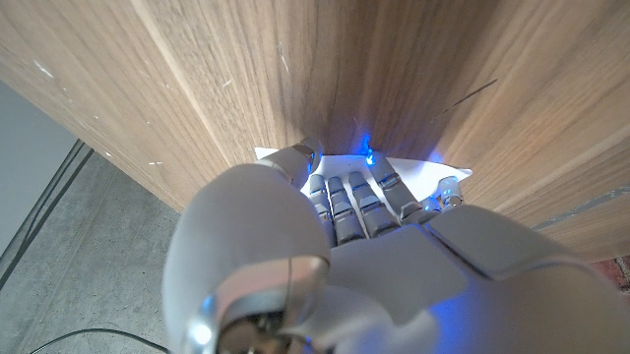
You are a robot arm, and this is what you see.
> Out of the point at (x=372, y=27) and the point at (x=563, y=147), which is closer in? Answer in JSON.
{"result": "point at (x=372, y=27)"}
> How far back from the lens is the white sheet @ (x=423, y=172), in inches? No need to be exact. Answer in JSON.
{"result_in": 6}
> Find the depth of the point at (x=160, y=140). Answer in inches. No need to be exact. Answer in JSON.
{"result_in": 6}
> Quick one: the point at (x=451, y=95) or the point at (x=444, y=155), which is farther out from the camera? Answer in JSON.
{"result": "point at (x=444, y=155)"}
